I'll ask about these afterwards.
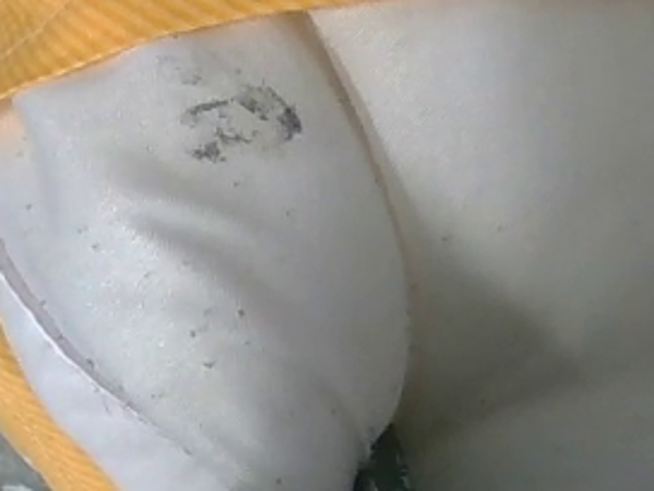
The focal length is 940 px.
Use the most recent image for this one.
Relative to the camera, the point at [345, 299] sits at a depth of 12.1 centimetres.
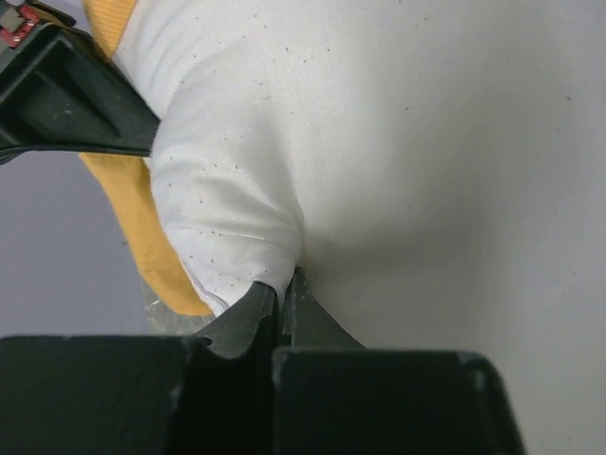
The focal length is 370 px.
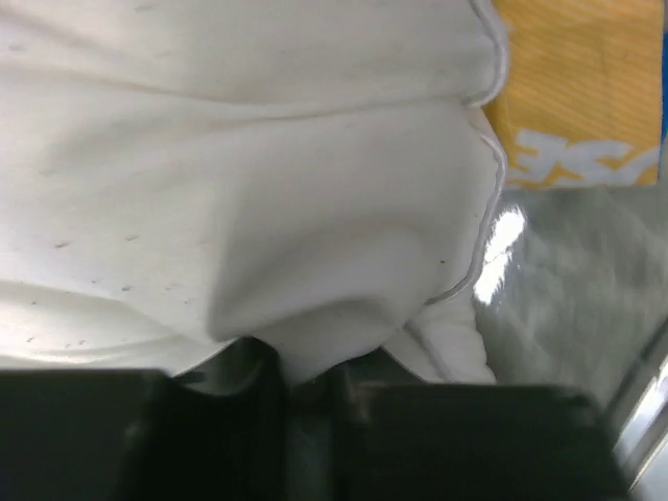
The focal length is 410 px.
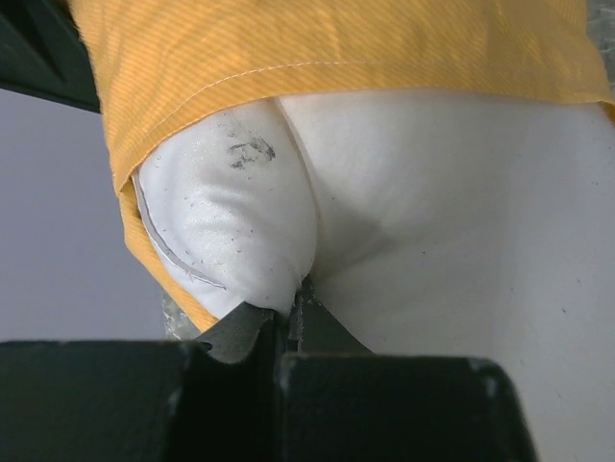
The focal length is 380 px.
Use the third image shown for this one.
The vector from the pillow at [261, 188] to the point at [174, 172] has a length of 3.0 centimetres.
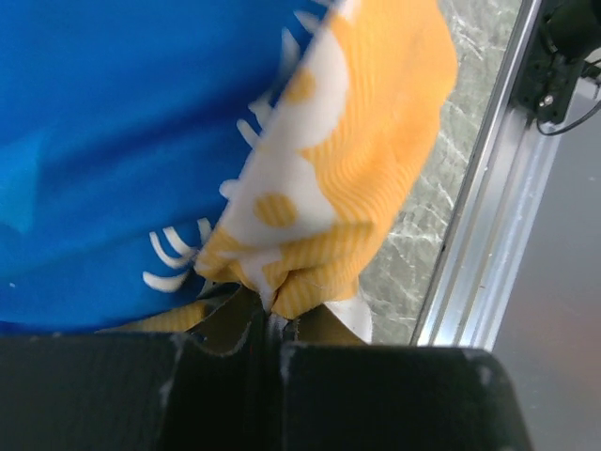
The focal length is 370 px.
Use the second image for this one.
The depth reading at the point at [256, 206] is 14.0 centimetres.
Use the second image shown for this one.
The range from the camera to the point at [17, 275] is 57.7 centimetres.
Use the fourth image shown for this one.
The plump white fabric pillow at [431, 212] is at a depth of 14.2 centimetres.
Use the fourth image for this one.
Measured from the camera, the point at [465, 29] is 13.5 centimetres away.
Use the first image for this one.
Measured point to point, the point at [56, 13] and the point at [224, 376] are 5.8 centimetres apart.
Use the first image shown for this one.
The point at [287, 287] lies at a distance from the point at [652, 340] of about 5.9 centimetres.
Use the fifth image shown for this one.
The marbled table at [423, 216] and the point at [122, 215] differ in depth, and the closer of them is the point at [122, 215].
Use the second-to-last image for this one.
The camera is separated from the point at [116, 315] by 63.7 centimetres.
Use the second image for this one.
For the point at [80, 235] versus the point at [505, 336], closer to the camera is the point at [505, 336].
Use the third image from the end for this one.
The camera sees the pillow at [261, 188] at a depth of 13.3 centimetres.
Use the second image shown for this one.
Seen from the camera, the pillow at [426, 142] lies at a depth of 15.4 centimetres.
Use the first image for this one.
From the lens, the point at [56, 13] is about 13.5 centimetres away.
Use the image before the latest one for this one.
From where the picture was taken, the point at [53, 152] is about 59.7 centimetres away.
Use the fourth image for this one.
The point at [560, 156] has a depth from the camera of 16.5 centimetres.
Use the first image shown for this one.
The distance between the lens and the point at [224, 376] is 11.2 centimetres.
